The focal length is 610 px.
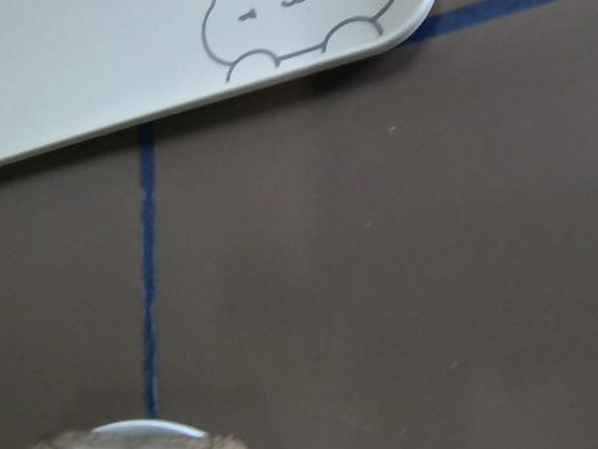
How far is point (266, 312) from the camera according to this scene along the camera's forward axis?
290mm

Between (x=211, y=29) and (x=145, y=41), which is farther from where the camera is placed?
(x=145, y=41)

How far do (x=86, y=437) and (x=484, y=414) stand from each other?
6.62 inches

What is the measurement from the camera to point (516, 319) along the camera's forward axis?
23.6cm

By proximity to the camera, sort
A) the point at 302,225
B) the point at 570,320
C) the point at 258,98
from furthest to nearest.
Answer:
1. the point at 258,98
2. the point at 302,225
3. the point at 570,320

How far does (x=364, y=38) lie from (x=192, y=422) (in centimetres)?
20.0

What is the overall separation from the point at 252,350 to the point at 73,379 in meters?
0.115

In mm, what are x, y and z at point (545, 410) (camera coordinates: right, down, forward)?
(94, 71, 228)

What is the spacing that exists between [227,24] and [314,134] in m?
0.083

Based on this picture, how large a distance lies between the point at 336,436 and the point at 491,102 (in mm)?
158

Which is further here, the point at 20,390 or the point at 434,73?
the point at 20,390

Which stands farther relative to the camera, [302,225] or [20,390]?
[20,390]

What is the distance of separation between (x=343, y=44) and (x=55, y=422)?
0.826ft

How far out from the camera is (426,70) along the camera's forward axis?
0.268 m

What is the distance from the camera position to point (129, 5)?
1.177 ft

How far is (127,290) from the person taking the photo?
0.333 metres

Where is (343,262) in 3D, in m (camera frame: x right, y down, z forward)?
(0.020, 0.017, 0.275)

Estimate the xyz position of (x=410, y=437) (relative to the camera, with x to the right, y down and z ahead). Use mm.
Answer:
(46, 88, 250)

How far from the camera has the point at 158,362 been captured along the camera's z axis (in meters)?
0.316

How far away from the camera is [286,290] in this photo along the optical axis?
0.287 meters

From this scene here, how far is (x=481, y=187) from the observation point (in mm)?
250

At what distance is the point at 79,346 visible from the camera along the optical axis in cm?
34.3

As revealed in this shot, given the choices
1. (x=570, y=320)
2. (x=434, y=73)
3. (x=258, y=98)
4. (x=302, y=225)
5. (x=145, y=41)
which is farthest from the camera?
(x=145, y=41)
